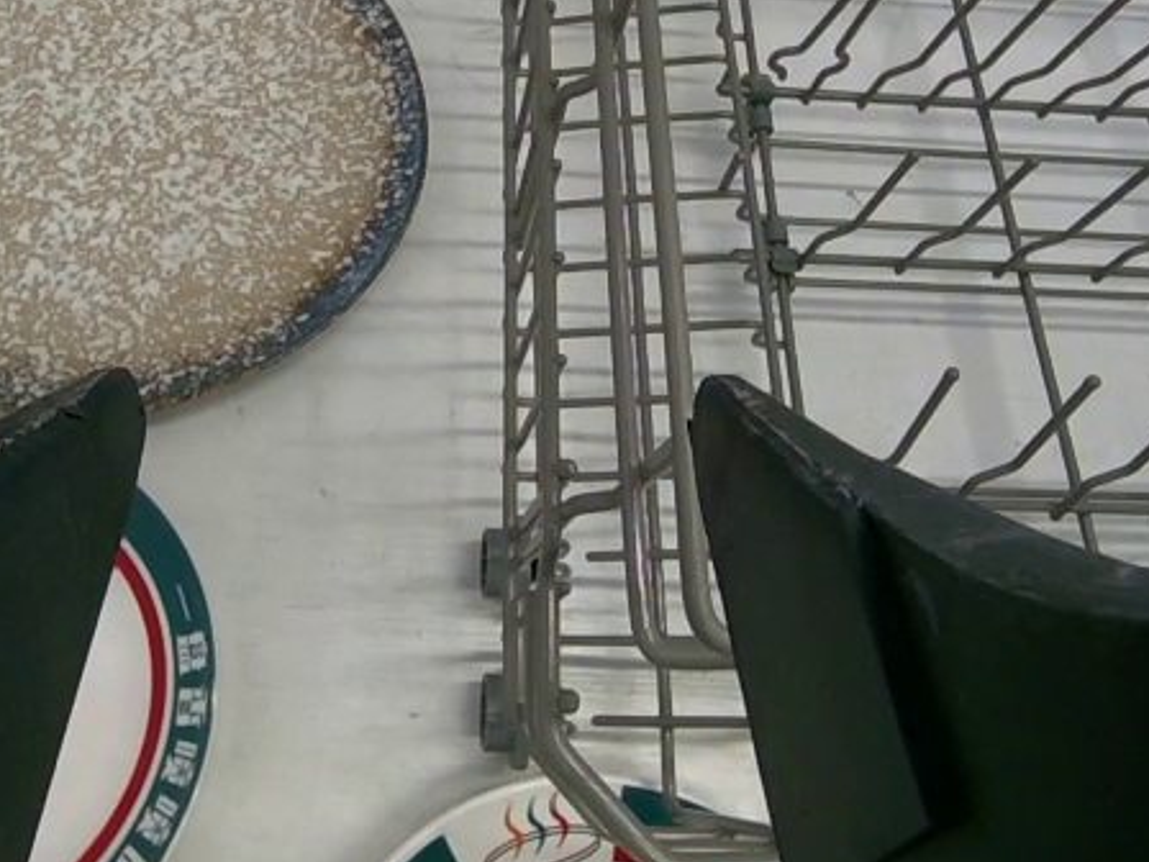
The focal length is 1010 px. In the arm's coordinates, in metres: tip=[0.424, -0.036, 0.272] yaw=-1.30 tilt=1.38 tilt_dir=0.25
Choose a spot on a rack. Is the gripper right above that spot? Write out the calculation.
Rack: pixel (896, 124)
Where the gripper would land: (375, 653)
Error right in the picture ≈ 0.244 m
Error up in the picture ≈ 0.245 m
Picture right, in the arm's axes = (cos(yaw), sin(yaw)) = (cos(-1.30), sin(-1.30)) = (0.267, -0.964)
Picture up, in the arm's axes = (-sin(yaw), cos(yaw)) = (0.964, 0.267)
Move = error right × picture right + error up × picture up = 0.244 × (0.267, -0.964) + 0.245 × (0.964, 0.267) = (0.301, -0.170) m
Goal = tip + move = (0.424, -0.036) + (0.301, -0.170) = (0.725, -0.206) m
Length of the move = √(0.301² + (-0.170)²) = 0.346 m
Lined up (within 0.02 m)? 0.346 ≥ 0.02, so no
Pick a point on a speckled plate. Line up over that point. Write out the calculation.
Speckled plate: pixel (121, 137)
Where the gripper would land: (375, 653)
Error right in the picture ≈ -0.125 m
Error up in the picture ≈ 0.219 m
Picture right, in the arm's axes = (cos(yaw), sin(yaw)) = (cos(-1.30), sin(-1.30)) = (0.267, -0.964)
Picture up, in the arm's axes = (-sin(yaw), cos(yaw)) = (0.964, 0.267)
Move = error right × picture right + error up × picture up = -0.125 × (0.267, -0.964) + 0.219 × (0.964, 0.267) = (0.178, 0.179) m
Goal = tip + move = (0.424, -0.036) + (0.178, 0.179) = (0.602, 0.143) m
Length of the move = √(0.178² + 0.179²) = 0.252 m
Lined up already (within 0.02 m)? 0.252 ≥ 0.02, so no
